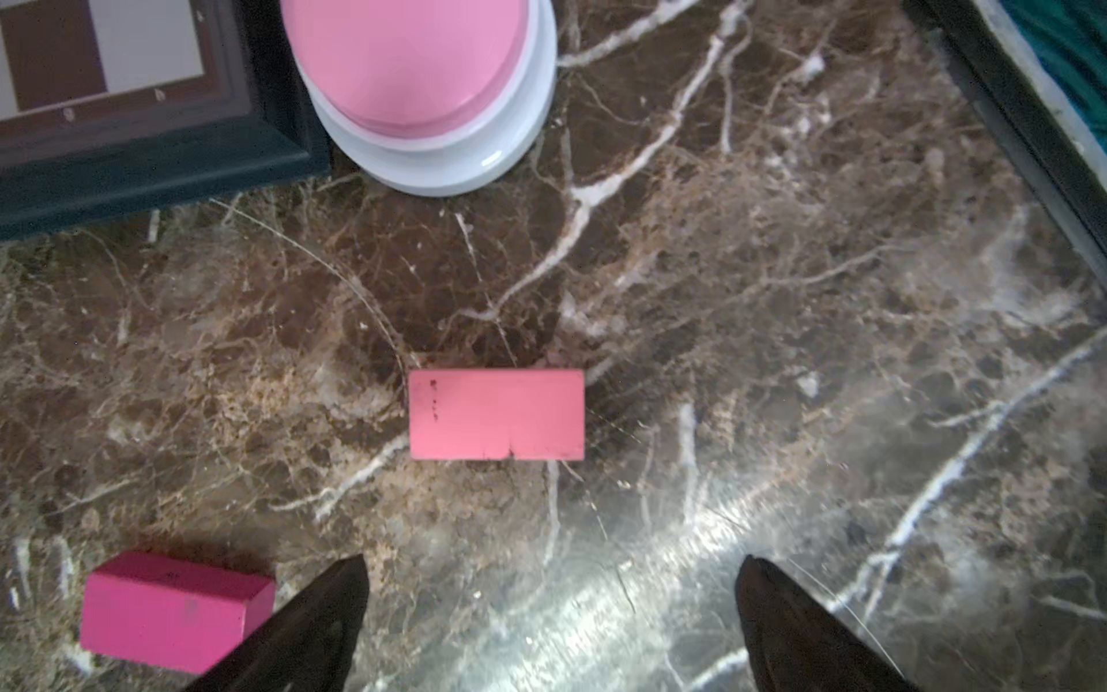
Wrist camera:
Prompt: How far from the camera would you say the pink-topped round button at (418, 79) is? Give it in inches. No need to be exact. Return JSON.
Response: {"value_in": 4}

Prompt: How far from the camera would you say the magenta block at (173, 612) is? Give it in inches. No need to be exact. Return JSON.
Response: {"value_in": 5}

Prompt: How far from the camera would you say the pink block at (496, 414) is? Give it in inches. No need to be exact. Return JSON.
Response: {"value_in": 5}

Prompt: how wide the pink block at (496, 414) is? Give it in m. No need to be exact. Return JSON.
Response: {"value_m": 0.03}

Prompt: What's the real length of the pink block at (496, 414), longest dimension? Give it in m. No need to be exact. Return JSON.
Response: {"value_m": 0.06}

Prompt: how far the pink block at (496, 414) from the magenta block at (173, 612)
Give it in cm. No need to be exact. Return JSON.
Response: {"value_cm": 14}

